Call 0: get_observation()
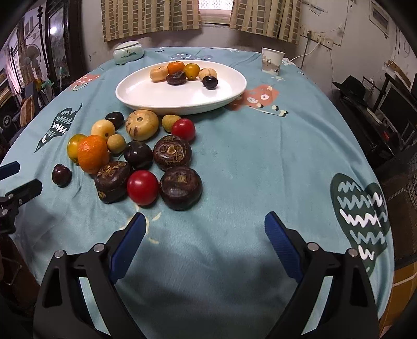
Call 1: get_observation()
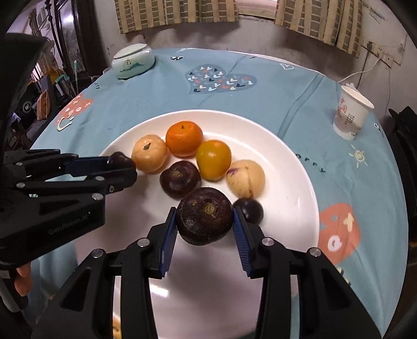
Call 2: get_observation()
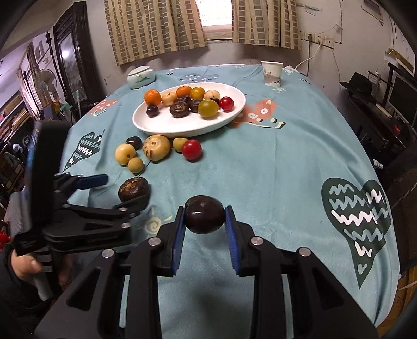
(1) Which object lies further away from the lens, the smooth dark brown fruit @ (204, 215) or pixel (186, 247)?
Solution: pixel (186, 247)
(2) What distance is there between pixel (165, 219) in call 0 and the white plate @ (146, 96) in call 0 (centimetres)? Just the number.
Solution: 24.3
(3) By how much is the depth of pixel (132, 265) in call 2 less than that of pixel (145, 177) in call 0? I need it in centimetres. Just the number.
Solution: 8.2
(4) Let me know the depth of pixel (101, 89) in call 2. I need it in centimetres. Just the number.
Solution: 134.8
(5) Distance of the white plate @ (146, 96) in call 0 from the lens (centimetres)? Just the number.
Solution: 27.1
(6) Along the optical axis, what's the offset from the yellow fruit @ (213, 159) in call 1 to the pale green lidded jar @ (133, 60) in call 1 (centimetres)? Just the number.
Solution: 18.0
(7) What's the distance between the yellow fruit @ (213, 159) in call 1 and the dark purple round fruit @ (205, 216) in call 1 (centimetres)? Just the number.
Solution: 6.9
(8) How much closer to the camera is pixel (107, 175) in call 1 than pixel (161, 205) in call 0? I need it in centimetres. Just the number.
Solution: 3.7
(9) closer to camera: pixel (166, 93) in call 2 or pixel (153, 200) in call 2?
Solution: pixel (153, 200) in call 2
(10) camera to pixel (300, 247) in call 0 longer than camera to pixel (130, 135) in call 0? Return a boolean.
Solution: false
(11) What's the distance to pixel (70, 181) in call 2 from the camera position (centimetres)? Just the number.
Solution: 14.8
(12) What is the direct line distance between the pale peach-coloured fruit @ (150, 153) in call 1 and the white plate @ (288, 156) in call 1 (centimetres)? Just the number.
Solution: 15.2
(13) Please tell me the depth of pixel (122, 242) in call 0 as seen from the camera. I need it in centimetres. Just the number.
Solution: 7.3
